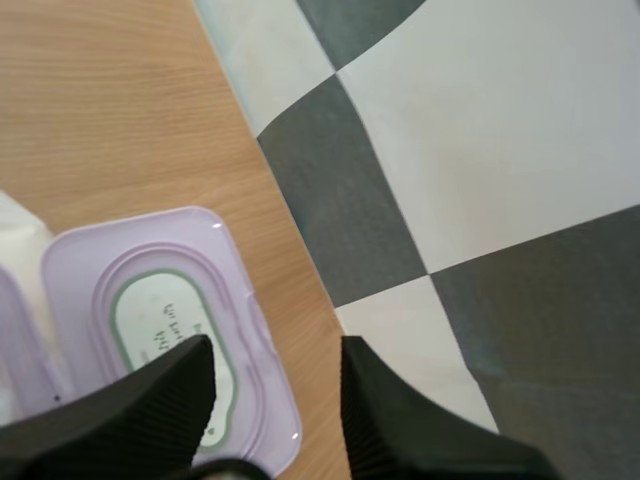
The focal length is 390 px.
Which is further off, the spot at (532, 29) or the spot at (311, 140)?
The spot at (311, 140).

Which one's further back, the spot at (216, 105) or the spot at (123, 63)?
The spot at (216, 105).

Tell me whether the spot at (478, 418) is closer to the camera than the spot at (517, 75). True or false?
False.

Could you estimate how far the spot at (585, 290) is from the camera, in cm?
18.4 centimeters.

